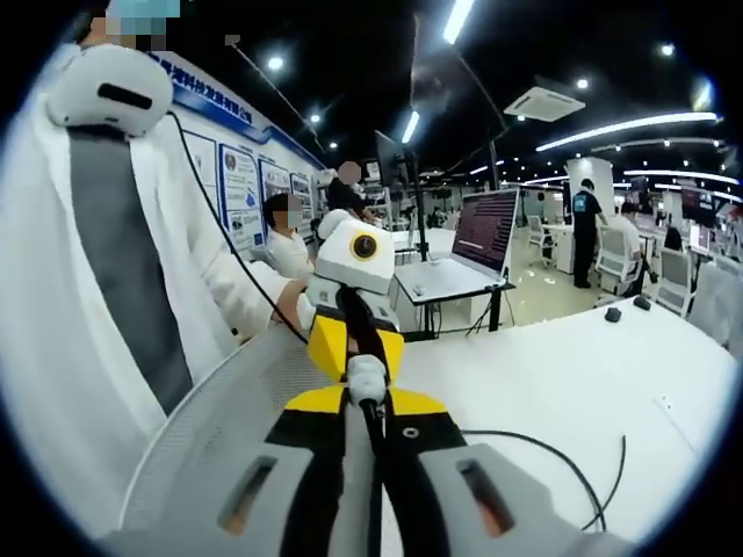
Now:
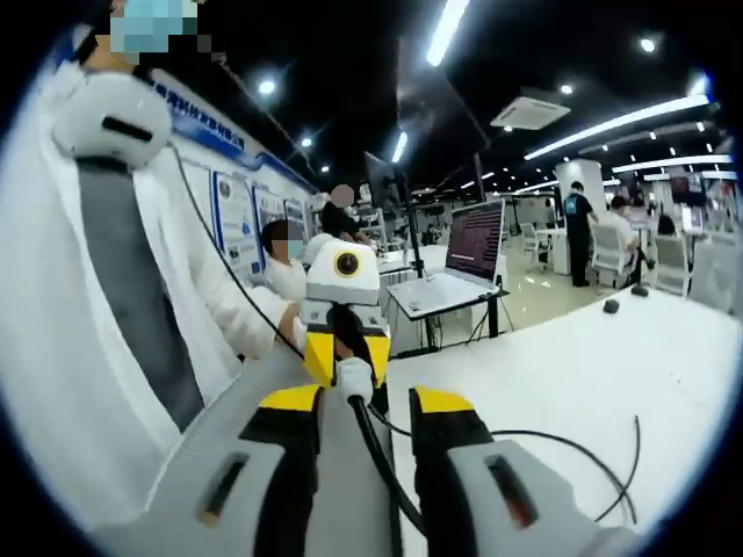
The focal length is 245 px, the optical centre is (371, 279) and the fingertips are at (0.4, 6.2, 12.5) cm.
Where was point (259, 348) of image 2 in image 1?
[255, 325]
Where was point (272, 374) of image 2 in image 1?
[268, 353]
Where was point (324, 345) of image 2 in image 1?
[336, 334]
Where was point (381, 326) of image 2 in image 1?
[391, 319]
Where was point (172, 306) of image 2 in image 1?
[164, 279]
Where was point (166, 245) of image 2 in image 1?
[162, 215]
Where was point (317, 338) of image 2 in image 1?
[328, 324]
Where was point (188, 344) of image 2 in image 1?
[178, 318]
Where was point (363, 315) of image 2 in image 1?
[373, 304]
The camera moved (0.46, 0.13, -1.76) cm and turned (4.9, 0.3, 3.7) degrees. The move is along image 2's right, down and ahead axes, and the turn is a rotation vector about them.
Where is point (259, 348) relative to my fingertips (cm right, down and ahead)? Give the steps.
In image 1: (255, 325)
Lens distortion: small
Without the rotation = (255, 325) rotated by (-4.9, -0.3, -3.7) degrees = (255, 355)
Shift in y = 355 - 348 = 7 px, too small to triangulate
Estimated depth ≈ 30.2 cm
Right of the camera ≈ -15.3 cm
Down from the camera ≈ 9.5 cm
Offset = (right, down, depth) - fingertips = (-15.3, 9.5, 30.2) - (0.4, 6.2, 12.5) = (-15.7, 3.3, 17.7) cm
Is that point where the fingertips would close? no
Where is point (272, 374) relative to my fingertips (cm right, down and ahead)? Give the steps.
In image 1: (268, 353)
Lens distortion: too large to triangulate
Estimated depth ≈ 26.9 cm
Right of the camera ≈ -12.2 cm
Down from the camera ≈ 11.7 cm
Offset = (right, down, depth) - fingertips = (-12.2, 11.7, 26.9) - (0.4, 6.2, 12.5) = (-12.6, 5.5, 14.4) cm
Is that point where the fingertips would close? no
